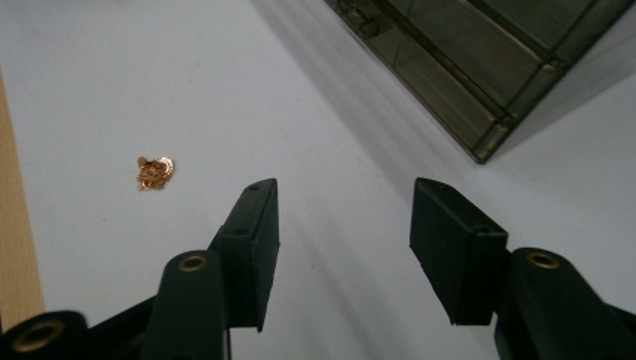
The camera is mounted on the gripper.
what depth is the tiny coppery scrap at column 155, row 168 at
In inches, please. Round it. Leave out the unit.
7
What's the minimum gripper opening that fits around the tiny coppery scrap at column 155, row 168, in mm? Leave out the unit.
18
